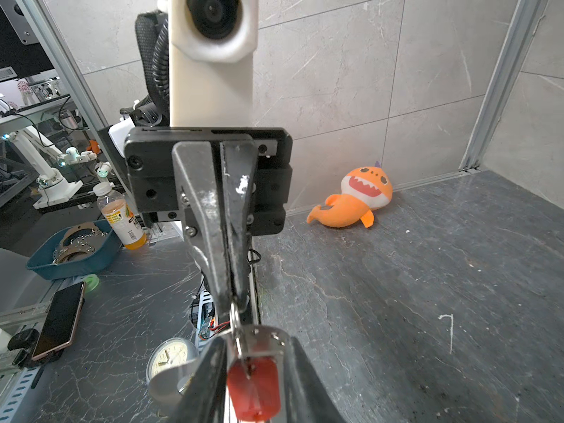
distance from the red-tagged key located at (252, 388) to the spot at pixel (358, 32) is roughly 67.9 centimeters
The depth at the spot at pixel (358, 32) is 56.7 centimeters.
The red-tagged key located at (252, 388) is at a depth of 8.7 centimeters.
Measured from the camera, the farther of the spot at pixel (28, 338) and the spot at pixel (345, 165) is the spot at pixel (345, 165).
